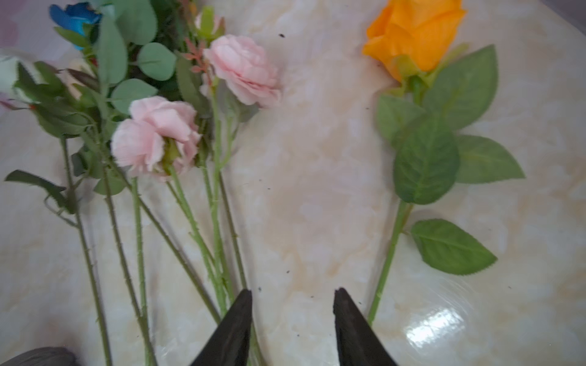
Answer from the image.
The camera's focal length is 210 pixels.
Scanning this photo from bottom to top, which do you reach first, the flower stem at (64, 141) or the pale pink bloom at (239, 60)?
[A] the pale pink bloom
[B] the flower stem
[B]

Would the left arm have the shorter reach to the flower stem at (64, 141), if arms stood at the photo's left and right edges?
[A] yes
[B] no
[A]

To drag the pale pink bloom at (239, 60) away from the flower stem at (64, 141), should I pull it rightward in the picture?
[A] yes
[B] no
[A]

